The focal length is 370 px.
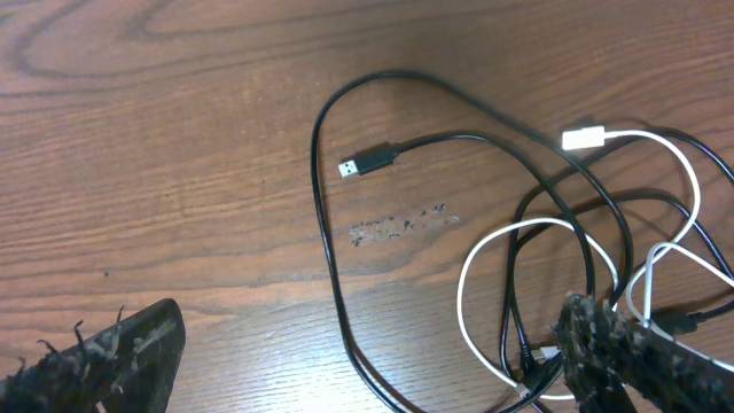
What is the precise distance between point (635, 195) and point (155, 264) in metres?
0.368

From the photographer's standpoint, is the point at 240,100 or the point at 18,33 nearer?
the point at 240,100

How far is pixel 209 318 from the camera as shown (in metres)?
0.290

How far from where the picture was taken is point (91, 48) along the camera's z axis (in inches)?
12.30

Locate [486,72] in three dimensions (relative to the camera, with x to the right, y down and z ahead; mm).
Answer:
(93, -100, 280)

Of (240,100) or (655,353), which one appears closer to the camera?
(655,353)

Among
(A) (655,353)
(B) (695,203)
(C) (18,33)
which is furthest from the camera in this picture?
(C) (18,33)

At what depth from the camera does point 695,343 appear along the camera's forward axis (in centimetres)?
25.5

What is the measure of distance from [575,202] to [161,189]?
0.319 m

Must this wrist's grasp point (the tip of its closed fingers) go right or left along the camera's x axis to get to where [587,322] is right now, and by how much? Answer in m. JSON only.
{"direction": "right", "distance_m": 0.047}

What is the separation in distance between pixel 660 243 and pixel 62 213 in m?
0.462

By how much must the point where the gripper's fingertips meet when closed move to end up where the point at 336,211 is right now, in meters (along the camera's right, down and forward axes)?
(-0.020, -0.030, 0.190)

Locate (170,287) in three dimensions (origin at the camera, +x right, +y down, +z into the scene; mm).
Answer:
(-154, 65, 294)

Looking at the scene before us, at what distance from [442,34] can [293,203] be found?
0.173 metres

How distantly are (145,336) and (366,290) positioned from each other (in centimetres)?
20.8

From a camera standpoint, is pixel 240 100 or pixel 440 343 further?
pixel 240 100

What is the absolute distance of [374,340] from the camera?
0.277 m

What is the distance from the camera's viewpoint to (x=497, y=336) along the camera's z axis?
268mm

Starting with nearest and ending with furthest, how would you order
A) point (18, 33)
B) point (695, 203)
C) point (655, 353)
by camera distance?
1. point (655, 353)
2. point (695, 203)
3. point (18, 33)

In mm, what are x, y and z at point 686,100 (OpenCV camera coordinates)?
(233, -75, 265)

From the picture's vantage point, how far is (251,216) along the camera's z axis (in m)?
0.291

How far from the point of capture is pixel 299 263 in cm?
28.5

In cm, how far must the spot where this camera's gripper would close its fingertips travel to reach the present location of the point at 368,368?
20.1

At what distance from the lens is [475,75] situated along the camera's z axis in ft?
0.921

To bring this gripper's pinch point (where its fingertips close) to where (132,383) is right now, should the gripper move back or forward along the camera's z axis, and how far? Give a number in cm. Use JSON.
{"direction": "back", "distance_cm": 1.9}

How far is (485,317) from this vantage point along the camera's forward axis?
27.0 cm

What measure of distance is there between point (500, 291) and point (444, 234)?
0.189 feet
